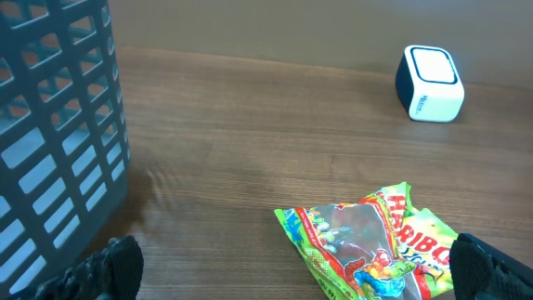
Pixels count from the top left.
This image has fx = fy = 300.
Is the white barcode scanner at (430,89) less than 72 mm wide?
no
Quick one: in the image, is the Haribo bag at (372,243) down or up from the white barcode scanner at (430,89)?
down
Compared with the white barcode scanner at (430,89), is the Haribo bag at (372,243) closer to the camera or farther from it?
closer
